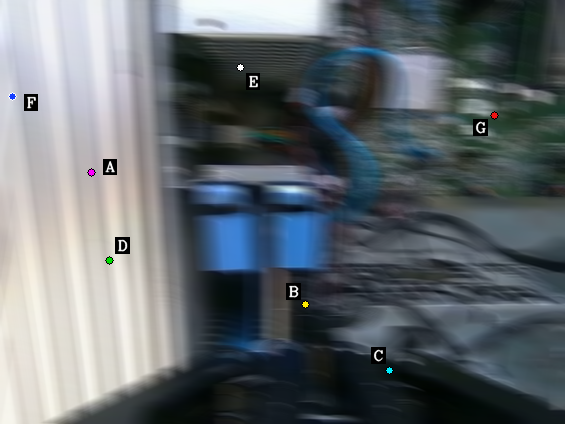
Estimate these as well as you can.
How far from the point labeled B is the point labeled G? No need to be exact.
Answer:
23 cm
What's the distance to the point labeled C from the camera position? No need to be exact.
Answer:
10 cm
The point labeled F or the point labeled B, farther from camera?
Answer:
the point labeled F
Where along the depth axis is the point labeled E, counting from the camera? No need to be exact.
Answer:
18 cm
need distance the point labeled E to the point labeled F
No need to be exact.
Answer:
23 cm
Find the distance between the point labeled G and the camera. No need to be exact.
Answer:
28 cm
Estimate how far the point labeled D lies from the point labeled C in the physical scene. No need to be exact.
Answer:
29 cm
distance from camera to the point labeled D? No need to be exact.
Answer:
32 cm
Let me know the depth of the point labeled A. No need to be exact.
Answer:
30 cm
